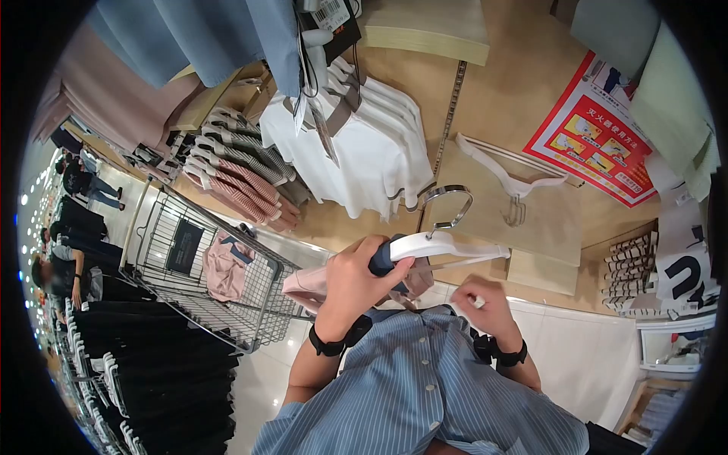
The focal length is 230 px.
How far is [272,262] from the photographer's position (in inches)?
27.82

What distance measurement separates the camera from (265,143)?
2.369 feet

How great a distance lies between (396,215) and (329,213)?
0.51 meters

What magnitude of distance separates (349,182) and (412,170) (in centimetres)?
28.7

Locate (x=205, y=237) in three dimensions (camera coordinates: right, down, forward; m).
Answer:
(-0.912, 0.061, 1.029)

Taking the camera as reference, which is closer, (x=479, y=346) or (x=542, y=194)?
(x=479, y=346)

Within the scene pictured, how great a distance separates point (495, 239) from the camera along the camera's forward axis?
2.030 ft

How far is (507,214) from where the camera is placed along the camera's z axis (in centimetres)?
63.7

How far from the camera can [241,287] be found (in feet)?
3.43

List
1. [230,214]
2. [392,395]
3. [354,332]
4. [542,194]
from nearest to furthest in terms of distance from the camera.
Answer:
[392,395], [354,332], [542,194], [230,214]

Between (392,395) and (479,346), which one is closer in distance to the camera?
(392,395)

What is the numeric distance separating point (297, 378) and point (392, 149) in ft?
1.68

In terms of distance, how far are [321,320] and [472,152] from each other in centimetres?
66.5

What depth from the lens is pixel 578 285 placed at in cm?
111.9

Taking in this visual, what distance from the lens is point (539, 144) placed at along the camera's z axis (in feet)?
1.93

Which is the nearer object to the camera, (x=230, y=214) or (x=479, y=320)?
(x=479, y=320)

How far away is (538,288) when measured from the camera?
45.61 inches

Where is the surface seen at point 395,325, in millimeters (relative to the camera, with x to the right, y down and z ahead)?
(54, 238, 522)

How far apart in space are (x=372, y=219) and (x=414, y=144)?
883 mm

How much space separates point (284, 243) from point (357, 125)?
1.34 meters

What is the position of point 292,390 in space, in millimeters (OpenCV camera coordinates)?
(-139, 283, 312)

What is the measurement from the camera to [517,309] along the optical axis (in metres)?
1.29

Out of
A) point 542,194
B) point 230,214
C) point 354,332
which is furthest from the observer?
point 230,214
